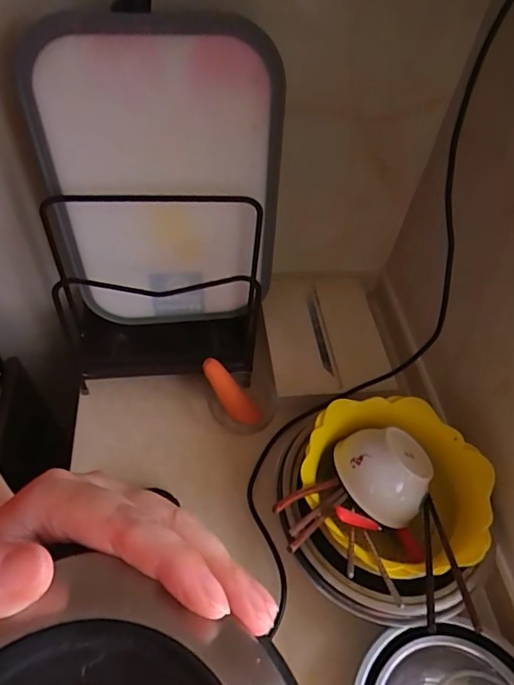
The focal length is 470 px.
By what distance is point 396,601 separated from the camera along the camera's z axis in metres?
0.513

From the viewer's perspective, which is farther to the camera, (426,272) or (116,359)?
(426,272)

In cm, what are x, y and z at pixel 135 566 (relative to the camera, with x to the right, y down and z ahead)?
(-4.2, 7.7, 16.2)

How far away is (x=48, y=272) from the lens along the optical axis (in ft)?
2.560

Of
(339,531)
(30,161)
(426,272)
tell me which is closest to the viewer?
(339,531)

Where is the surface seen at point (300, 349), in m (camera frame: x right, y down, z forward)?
(0.070, 0.011, 0.766)

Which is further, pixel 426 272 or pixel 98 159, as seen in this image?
pixel 426 272

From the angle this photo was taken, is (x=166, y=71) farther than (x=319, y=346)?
No

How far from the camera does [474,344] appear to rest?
0.733m

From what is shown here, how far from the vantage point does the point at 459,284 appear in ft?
2.259

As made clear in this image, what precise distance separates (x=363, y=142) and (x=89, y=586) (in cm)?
78.1

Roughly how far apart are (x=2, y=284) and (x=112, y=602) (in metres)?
0.819

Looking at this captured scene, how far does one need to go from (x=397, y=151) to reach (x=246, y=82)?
0.397 meters

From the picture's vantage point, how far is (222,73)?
1.649 feet

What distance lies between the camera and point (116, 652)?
15.6 centimetres

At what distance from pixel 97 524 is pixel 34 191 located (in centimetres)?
62.8

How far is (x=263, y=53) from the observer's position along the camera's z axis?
480 millimetres

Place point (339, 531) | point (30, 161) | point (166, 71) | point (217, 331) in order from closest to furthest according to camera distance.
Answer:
point (166, 71) → point (339, 531) → point (30, 161) → point (217, 331)

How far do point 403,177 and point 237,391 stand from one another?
21.25 inches

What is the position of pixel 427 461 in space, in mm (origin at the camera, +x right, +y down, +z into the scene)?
(209, 146, 579)

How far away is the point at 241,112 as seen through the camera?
552 mm

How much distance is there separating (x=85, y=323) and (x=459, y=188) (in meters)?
0.556

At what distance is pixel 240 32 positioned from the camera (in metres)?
0.478
